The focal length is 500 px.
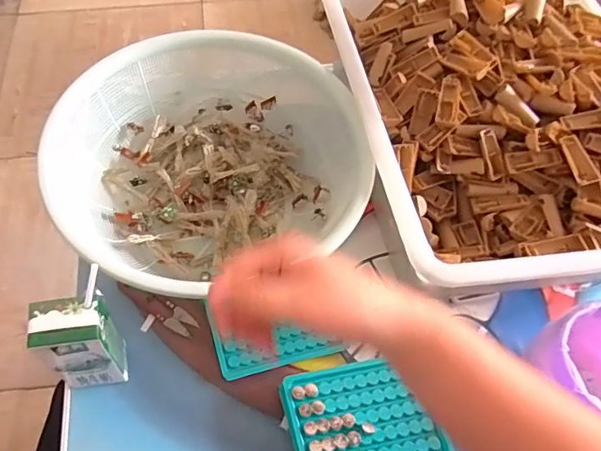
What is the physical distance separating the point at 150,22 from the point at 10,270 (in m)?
0.868

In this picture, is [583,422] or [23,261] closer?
[583,422]

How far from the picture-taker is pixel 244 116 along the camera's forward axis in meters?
0.617

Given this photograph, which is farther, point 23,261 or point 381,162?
point 23,261

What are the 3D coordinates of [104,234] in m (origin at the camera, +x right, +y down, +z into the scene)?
(-0.217, 0.010, 0.522)

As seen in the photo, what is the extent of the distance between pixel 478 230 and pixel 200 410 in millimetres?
335

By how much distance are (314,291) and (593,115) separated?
407mm

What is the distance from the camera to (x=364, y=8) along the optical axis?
0.625 metres

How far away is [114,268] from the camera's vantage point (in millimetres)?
408

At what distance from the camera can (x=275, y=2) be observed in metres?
1.605

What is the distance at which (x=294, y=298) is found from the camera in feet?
0.948

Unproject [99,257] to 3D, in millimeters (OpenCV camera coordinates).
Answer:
(-180, 29, 419)

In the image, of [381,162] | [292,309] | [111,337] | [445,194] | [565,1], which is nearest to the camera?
[292,309]

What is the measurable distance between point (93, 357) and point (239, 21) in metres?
1.377

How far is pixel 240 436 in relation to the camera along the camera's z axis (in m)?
0.486

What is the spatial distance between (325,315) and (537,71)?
39.4cm

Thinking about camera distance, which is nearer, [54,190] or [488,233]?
[54,190]

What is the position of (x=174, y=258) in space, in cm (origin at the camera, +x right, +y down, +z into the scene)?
(-13.9, 3.6, 52.3)

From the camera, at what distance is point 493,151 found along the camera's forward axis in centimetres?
53.2

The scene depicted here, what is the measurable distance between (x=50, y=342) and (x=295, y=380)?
0.219m

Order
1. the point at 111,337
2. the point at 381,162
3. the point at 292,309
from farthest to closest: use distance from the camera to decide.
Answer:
the point at 381,162 → the point at 111,337 → the point at 292,309

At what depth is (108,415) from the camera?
0.447 metres

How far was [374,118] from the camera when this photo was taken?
52.0 cm
